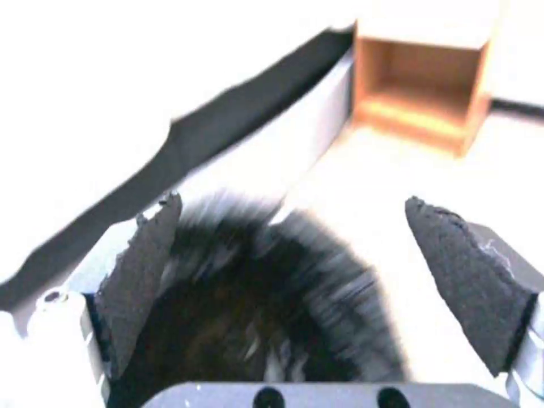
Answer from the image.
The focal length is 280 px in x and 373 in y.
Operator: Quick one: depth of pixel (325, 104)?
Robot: Looks like 0.949 m.
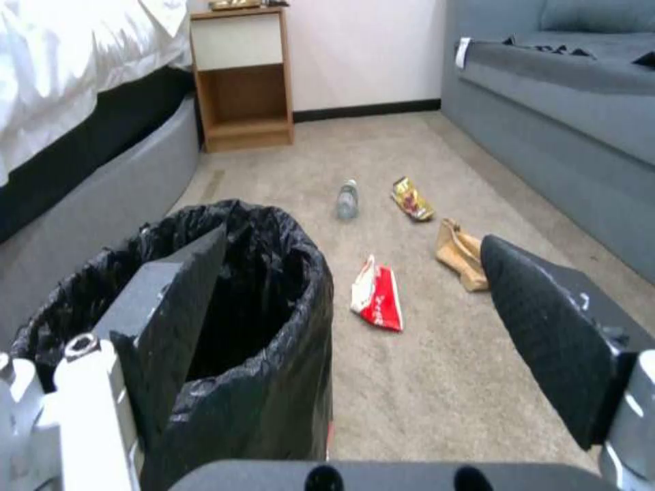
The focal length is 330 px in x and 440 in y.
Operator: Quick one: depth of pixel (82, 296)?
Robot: Looks like 0.326 m.
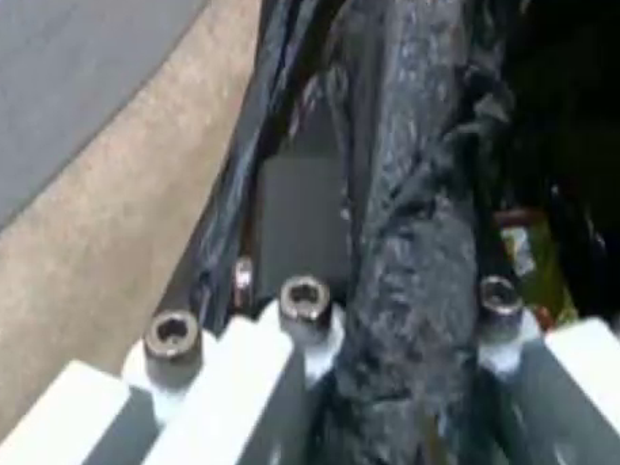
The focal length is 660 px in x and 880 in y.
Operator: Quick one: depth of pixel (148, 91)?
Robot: Looks like 0.661 m.
